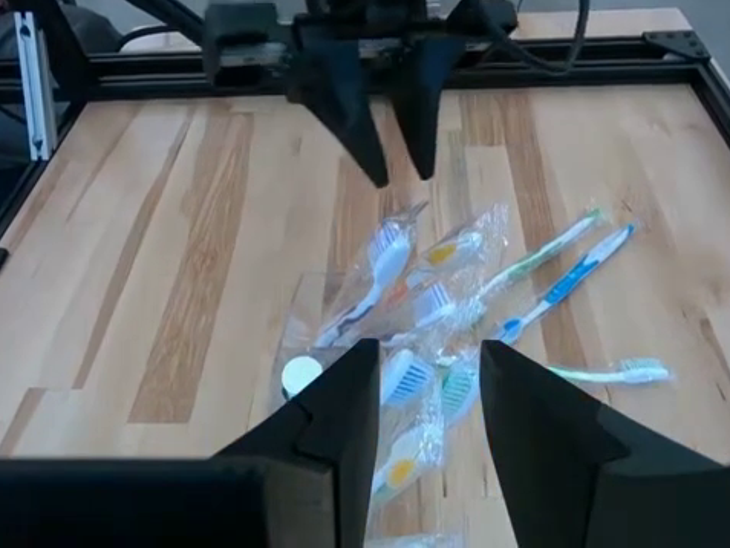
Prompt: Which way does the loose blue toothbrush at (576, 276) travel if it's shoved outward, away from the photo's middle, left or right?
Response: right

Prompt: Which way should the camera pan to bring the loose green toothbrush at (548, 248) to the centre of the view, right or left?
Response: right

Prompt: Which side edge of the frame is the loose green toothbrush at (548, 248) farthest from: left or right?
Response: left

